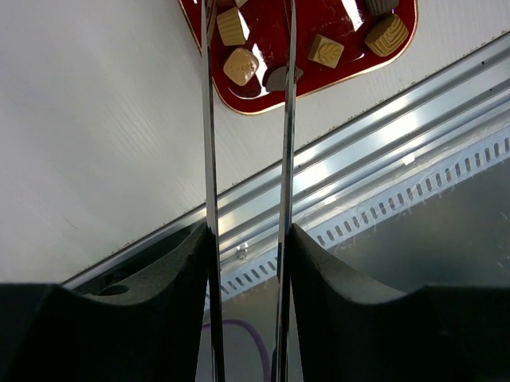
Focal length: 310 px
**How far are the pincers' tips from the red tray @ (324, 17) (inches)? Leave out the unit.**
8

